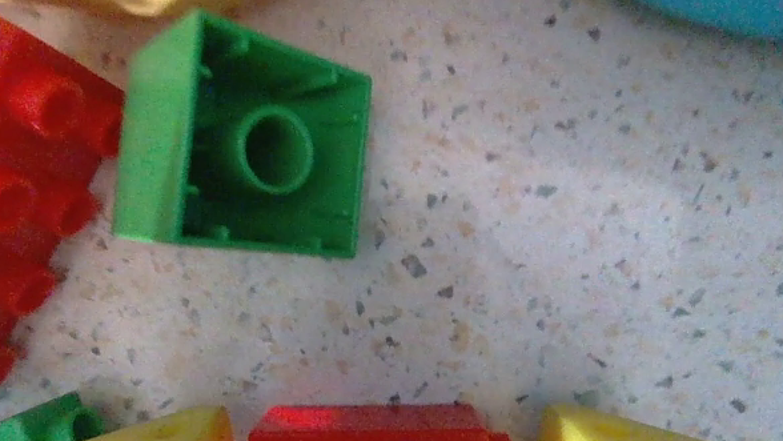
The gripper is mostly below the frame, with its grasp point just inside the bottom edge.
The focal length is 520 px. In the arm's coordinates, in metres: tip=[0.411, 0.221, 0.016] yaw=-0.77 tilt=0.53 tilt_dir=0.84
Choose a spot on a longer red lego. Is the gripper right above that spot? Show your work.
Longer red lego: at (1, 179)
Where the gripper would land: (383, 430)
Error right in the image ≈ -0.055 m
Error up in the image ≈ 0.042 m
Image right, in the arm's axes = (cos(yaw), sin(yaw)) = (cos(-0.77), sin(-0.77)) = (0.718, -0.696)
Image up, in the arm's axes = (-sin(yaw), cos(yaw)) = (0.696, 0.718)
Move = error right * image right + error up * image up = -0.055 * (0.718, -0.696) + 0.042 * (0.696, 0.718) = (-0.010, 0.068) m
Goal = tip + move = (0.411, 0.221) + (-0.010, 0.068) = (0.401, 0.289) m
Distance to move = sqrt((-0.010)^2 + 0.068^2) = 0.069 m
Lined up (within 0.02 m)? 0.069 >= 0.02, so no
